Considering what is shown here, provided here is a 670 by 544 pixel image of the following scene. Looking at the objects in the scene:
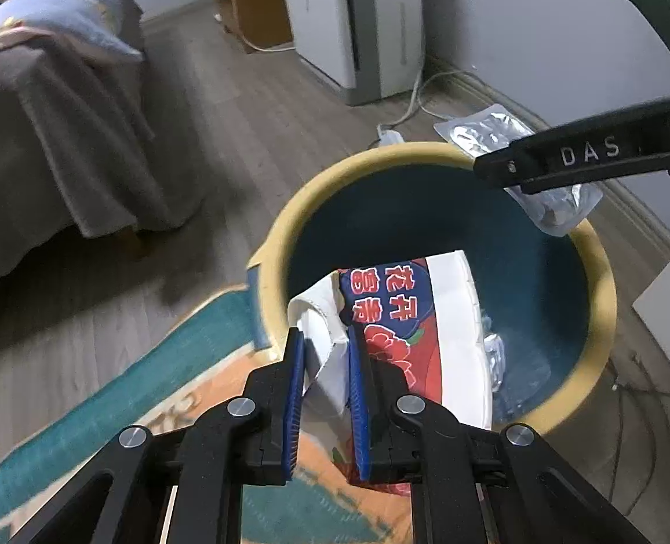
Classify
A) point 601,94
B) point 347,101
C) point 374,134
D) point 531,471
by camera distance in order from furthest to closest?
point 347,101 > point 374,134 > point 601,94 > point 531,471

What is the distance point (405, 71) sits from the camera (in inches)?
32.23

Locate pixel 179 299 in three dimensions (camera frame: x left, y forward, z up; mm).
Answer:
(263, 564, -50)

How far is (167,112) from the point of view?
38.60 inches

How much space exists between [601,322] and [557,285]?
80mm

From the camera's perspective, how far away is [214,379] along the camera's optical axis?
0.225 m

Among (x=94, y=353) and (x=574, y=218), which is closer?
(x=574, y=218)

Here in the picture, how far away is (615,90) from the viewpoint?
1.387ft

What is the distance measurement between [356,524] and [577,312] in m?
0.216

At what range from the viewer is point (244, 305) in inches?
10.51

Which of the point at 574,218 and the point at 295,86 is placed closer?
the point at 574,218

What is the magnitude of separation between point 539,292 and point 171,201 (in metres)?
0.652

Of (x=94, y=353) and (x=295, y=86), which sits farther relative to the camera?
(x=295, y=86)

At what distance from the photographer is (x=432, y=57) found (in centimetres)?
83.6

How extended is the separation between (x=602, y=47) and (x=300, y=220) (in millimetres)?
618

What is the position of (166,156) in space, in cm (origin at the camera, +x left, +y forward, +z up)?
(43.8, 81.8, 29.5)

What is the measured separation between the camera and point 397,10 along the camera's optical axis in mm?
673

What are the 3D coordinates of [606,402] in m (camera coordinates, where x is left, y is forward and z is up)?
(-0.390, 0.378, -0.195)

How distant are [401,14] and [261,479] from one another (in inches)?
36.33

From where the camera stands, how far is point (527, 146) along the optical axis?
4.11 inches

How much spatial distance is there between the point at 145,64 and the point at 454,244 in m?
1.784

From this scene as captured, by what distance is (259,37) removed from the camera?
1.145 metres

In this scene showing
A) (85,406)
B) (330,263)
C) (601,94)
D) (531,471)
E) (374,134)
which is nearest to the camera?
(531,471)
